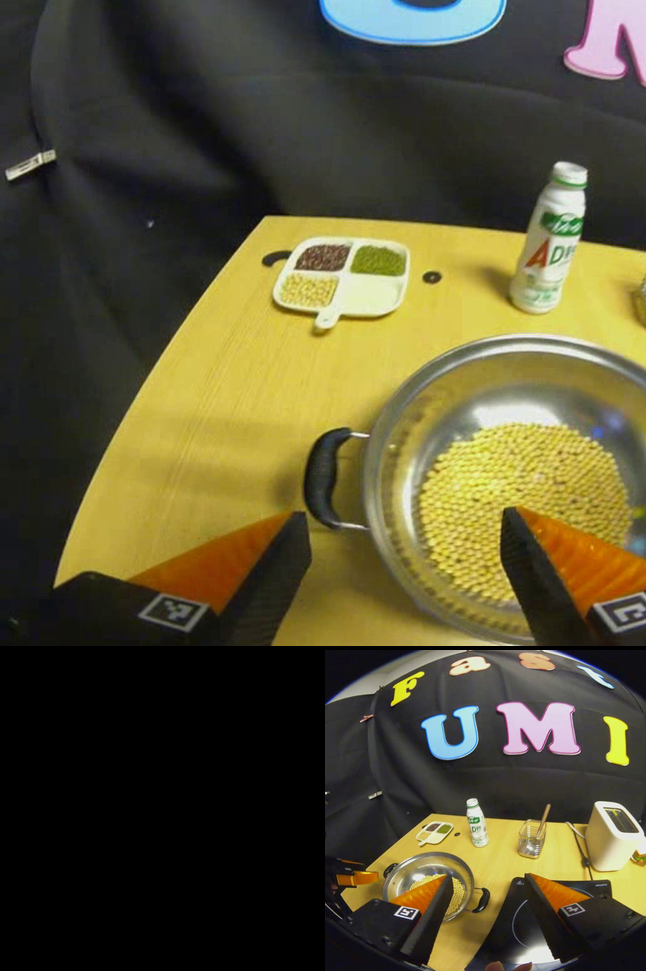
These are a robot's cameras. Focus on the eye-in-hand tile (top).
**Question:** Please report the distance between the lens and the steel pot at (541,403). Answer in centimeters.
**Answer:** roughly 32 centimeters

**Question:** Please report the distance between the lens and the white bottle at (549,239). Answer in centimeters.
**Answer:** roughly 37 centimeters

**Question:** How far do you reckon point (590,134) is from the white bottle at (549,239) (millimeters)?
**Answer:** roughly 309 millimeters

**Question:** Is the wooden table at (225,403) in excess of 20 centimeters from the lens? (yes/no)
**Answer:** yes

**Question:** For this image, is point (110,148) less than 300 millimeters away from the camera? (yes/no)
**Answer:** no

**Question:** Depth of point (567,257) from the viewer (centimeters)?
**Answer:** roughly 38 centimeters

